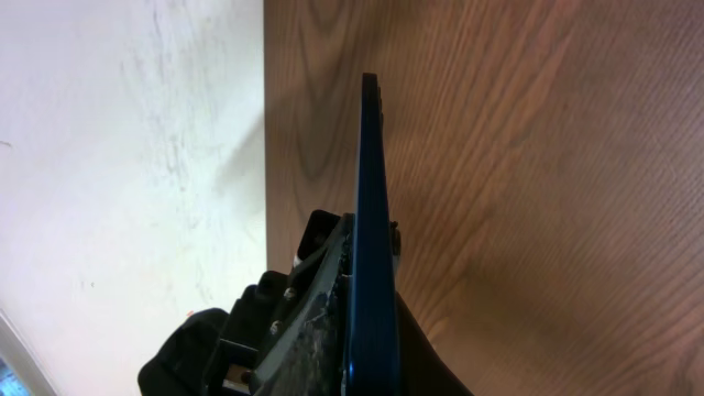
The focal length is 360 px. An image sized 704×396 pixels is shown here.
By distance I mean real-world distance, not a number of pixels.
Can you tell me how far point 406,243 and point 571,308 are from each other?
18.7 cm

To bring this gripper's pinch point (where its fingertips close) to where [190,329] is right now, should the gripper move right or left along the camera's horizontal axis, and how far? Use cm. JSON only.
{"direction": "left", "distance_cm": 10.9}

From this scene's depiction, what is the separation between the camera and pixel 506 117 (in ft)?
1.042

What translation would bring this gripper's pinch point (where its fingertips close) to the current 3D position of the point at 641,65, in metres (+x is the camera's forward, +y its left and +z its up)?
(0.153, -0.206, 0.127)

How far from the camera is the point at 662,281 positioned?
29.0cm

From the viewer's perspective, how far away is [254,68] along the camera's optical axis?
47.7 centimetres

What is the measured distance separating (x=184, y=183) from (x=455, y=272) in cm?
36.4

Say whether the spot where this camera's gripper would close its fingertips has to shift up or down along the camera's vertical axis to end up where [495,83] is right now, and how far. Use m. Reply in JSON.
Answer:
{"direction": "up", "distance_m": 0.134}

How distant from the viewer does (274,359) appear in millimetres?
155

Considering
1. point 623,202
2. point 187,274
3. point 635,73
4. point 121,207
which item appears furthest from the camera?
point 187,274

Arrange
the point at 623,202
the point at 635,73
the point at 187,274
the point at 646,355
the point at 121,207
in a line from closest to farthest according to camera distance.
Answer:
the point at 635,73 < the point at 623,202 < the point at 646,355 < the point at 121,207 < the point at 187,274

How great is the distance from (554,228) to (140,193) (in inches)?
17.96

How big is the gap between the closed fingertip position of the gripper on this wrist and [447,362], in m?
0.461

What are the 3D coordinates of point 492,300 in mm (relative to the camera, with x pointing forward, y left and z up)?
(404, -163, -119)

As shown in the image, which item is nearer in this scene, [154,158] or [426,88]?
[426,88]

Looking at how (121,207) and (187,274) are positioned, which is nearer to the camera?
(121,207)

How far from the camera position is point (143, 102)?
1.262ft

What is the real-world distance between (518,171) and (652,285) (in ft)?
0.467

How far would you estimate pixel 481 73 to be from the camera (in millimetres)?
316

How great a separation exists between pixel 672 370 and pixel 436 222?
9.55 inches

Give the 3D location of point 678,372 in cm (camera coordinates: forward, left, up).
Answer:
(31.0, -28.8, -15.4)

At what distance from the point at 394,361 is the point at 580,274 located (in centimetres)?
33.7

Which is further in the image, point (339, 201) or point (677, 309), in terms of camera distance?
point (339, 201)

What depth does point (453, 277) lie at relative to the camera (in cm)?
42.5

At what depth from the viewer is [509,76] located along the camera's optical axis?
0.994 ft

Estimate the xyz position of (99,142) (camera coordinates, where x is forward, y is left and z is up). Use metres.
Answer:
(0.369, 0.260, 0.056)

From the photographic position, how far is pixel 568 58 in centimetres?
27.2
